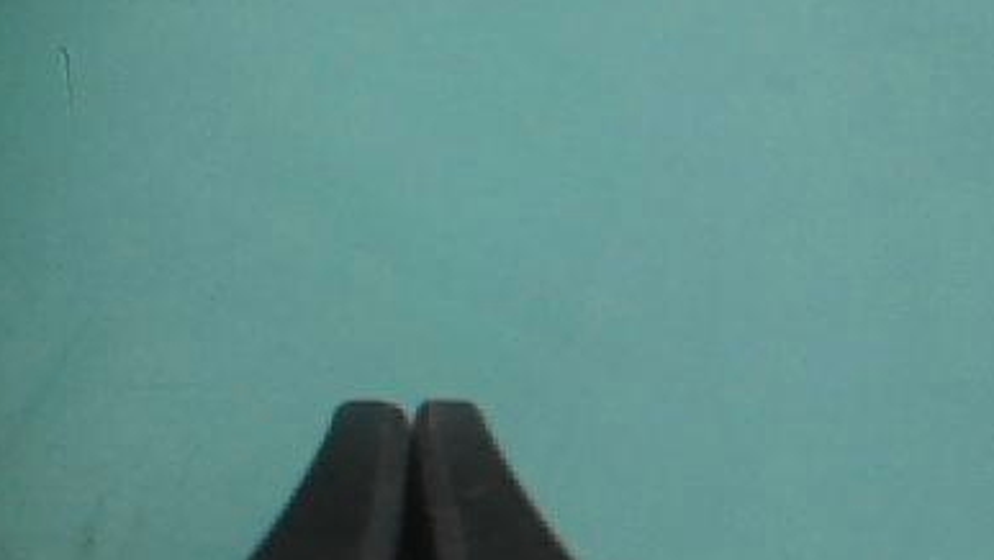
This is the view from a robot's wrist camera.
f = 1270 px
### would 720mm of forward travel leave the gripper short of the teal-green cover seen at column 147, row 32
no

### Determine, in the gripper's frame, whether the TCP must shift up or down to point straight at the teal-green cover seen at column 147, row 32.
down

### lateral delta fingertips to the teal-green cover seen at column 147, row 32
left by 81mm

